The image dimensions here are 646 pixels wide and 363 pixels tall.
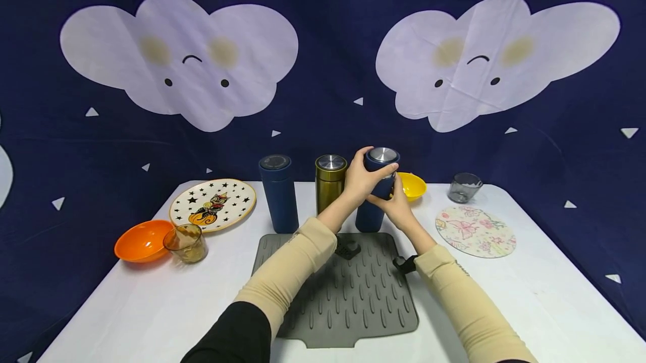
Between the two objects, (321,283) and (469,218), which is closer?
(321,283)

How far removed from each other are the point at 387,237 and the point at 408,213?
0.447 feet

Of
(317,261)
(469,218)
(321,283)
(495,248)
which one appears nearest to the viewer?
(317,261)

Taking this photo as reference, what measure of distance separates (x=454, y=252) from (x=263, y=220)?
18.24 inches

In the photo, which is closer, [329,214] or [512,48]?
[329,214]

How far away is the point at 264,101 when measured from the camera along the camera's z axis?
56.2 cm

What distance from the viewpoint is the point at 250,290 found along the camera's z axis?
30.9 centimetres

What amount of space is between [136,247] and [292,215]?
1.046ft

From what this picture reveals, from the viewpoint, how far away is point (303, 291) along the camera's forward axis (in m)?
0.463

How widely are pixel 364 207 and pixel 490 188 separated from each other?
44.9cm

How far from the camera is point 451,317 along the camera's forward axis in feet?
1.171

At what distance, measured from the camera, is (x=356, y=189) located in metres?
0.400

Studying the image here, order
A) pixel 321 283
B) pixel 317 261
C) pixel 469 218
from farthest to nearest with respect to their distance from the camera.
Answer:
pixel 469 218 → pixel 321 283 → pixel 317 261

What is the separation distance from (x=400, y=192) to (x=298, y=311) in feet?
1.039

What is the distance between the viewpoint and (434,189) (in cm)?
71.9

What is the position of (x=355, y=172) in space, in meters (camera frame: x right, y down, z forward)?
(0.062, -0.019, 0.429)

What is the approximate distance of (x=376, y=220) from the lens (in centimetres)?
57.8

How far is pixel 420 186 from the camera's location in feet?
2.117

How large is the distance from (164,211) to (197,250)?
0.664 feet

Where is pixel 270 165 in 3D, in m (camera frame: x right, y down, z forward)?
(-0.097, -0.036, 0.450)

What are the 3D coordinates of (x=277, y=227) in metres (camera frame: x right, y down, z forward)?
(-0.107, 0.124, 0.582)

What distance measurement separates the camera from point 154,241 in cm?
53.1

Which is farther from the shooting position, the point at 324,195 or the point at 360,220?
the point at 360,220
